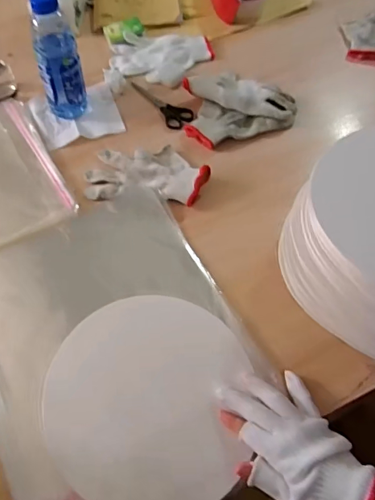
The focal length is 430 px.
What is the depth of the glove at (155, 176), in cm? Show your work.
Edges: (86, 172), (208, 180)
True size ≈ 19.0 cm
Apparent size = √((208 − 86)² + (180 − 172)²) = 122 px
Distance from the camera = focal length × true size ÷ apparent size = 430 × 19.0 ÷ 122 = 67.0 cm
